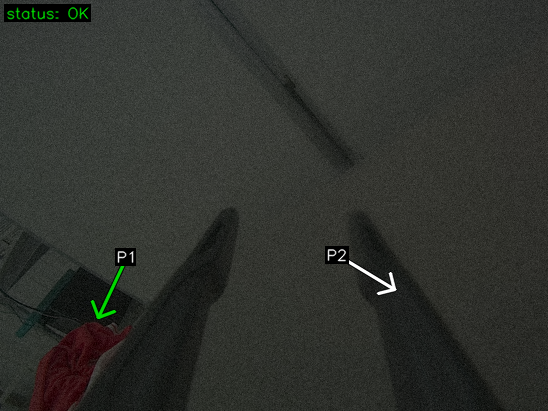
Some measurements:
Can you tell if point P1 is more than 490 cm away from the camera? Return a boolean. False
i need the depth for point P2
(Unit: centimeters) 7.1 cm
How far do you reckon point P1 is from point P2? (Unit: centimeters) 243.5 cm
